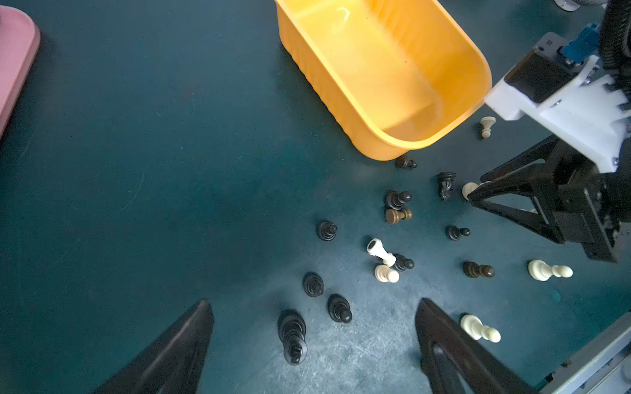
how far do the fingers have to go forward to get to the dark pawn near (338, 305)
A. 0.01 m B. 0.02 m C. 0.08 m D. 0.04 m
Answer:
C. 0.08 m
Before grasping the black pawn near (327, 229), should you move the gripper right?
A. No B. Yes
Answer:
B. Yes
On which side, left or right, of the fingers is the dark pawn near (338, 305)?
A. right B. left
Answer:
A. right
